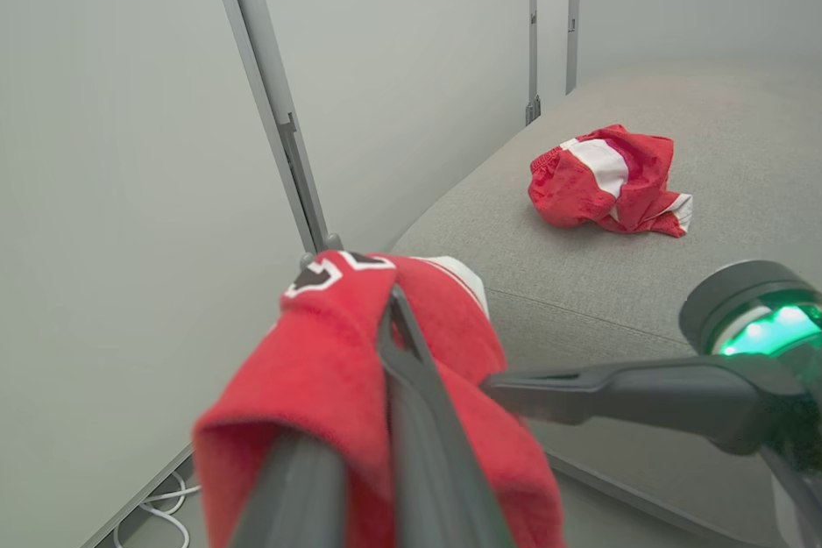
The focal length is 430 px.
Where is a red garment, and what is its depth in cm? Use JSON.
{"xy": [598, 177], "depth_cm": 46.5}
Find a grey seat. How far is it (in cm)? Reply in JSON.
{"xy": [586, 285], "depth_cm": 45.9}
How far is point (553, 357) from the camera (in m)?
0.463
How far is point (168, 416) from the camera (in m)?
0.690
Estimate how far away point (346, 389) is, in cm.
7.0
